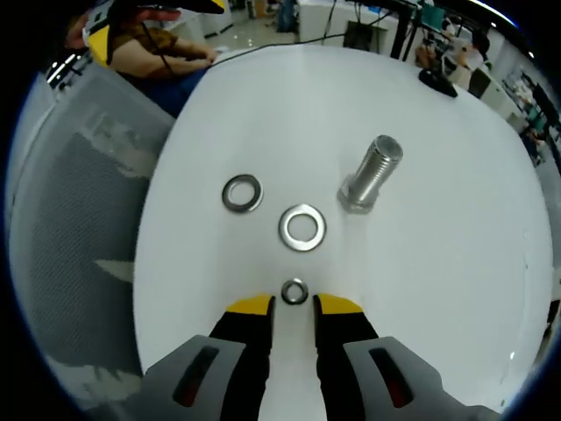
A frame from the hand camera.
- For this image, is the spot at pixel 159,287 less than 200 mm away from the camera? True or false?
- true
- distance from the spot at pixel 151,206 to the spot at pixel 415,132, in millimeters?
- about 310 mm
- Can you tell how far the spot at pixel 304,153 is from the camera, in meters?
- about 0.16 m
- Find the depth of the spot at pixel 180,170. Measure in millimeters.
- about 165 mm
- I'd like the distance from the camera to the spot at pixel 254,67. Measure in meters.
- about 0.23 m
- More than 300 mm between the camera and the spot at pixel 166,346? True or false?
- false
